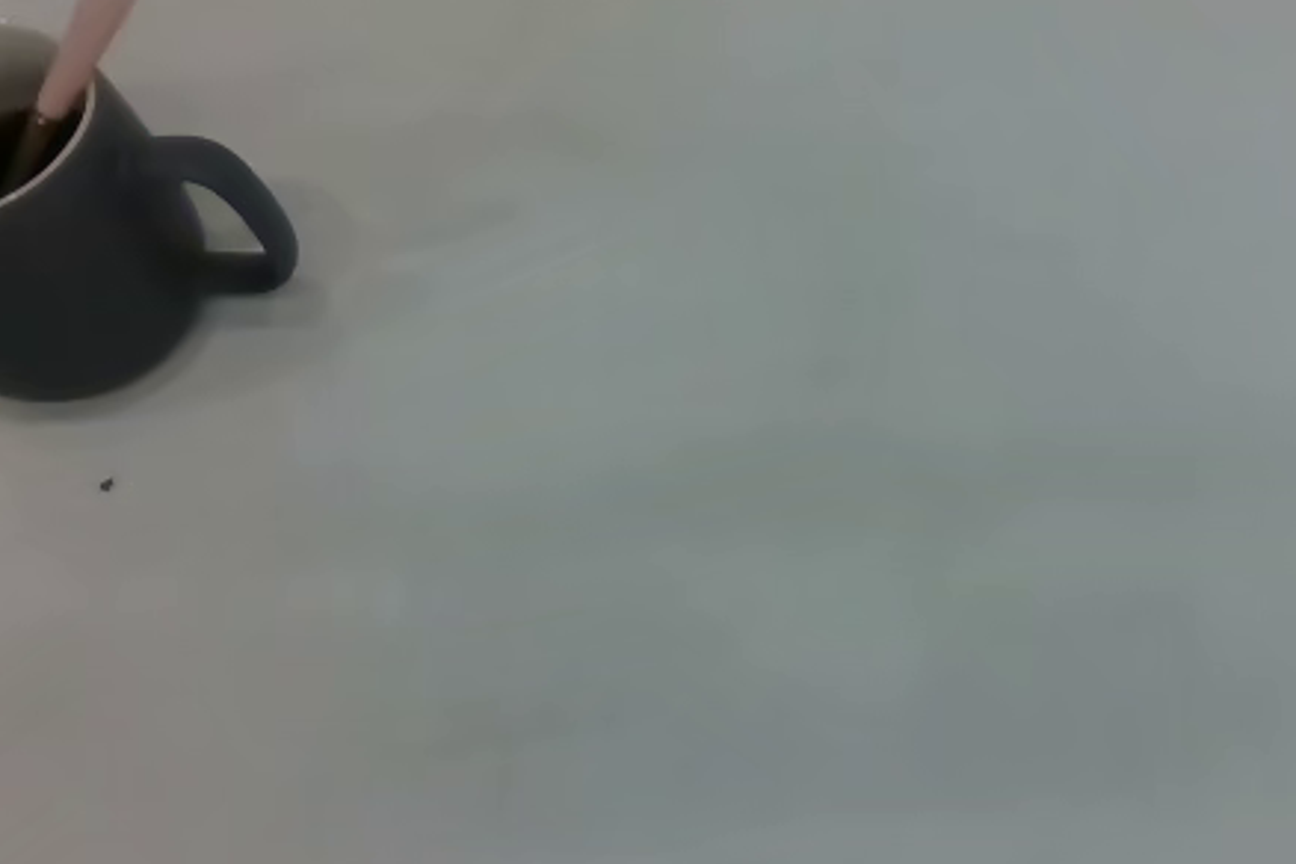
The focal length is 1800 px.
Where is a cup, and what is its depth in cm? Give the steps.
Location: (48, 270)
Edge pixels: (97, 78), (97, 395)
Span in pixels = 395 - 78 = 317 px
Physical span ≈ 10.2 cm
Depth = focal length × physical span / span in pixels = 1800 × 10.2 / 317 = 57.9 cm
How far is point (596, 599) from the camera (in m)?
0.54
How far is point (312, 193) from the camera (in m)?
0.62
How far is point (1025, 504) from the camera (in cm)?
54.8
